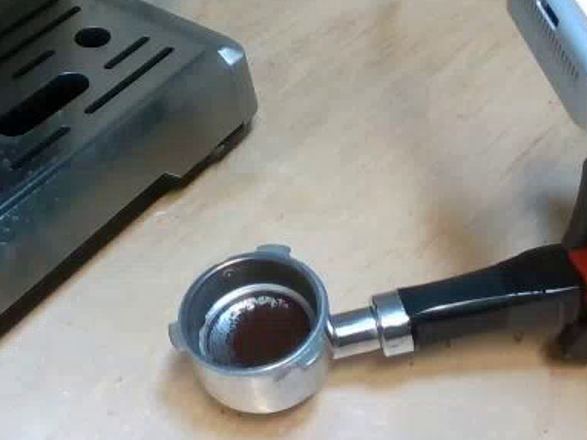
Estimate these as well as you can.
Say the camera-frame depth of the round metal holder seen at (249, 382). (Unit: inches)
~14.2 in
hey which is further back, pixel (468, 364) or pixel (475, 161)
Pixel (475, 161)
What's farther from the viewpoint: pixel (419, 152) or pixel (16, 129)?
Pixel (419, 152)
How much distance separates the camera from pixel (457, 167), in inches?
~20.0 in
